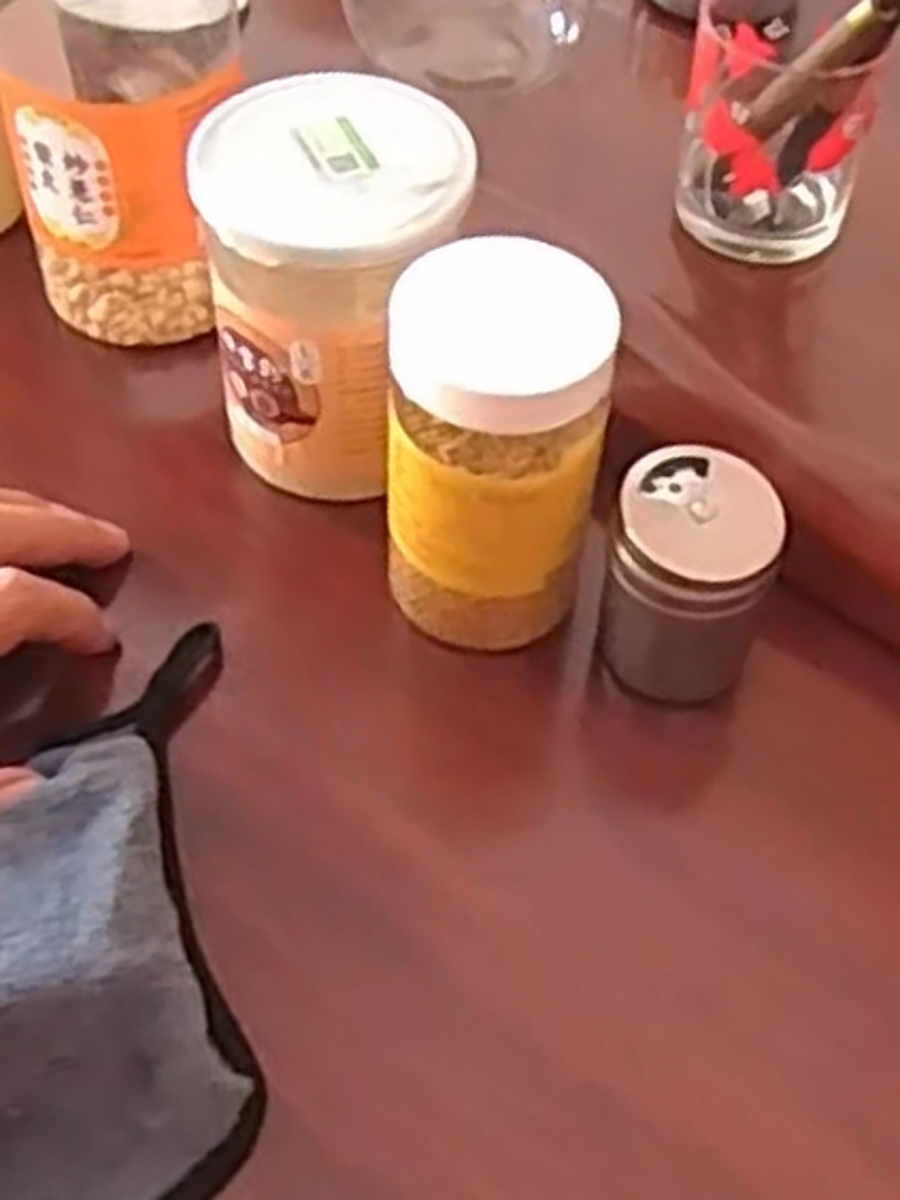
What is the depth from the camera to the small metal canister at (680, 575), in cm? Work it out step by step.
Edge pixels: (692, 444), (692, 708)
Physical size across the view ≈ 7.8 cm
Apparent size = 708 - 444 = 264 px
Focal length ≈ 1460 px
Depth = focal length × physical size / apparent size = 1460 × 7.8 / 264 = 43.1 cm
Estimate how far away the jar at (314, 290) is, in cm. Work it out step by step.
Edge pixels: (335, 72), (335, 507)
Physical size across the view ≈ 13.8 cm
Apparent size = 507 - 72 = 435 px
Depth = focal length × physical size / apparent size = 1460 × 13.8 / 435 = 46.3 cm
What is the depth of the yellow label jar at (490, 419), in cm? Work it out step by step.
Edge pixels: (505, 236), (500, 655)
Physical size across the view ≈ 12.2 cm
Apparent size = √((505 - 500)² + (655 - 236)²) = 419 px
Depth = focal length × physical size / apparent size = 1460 × 12.2 / 419 = 42.5 cm
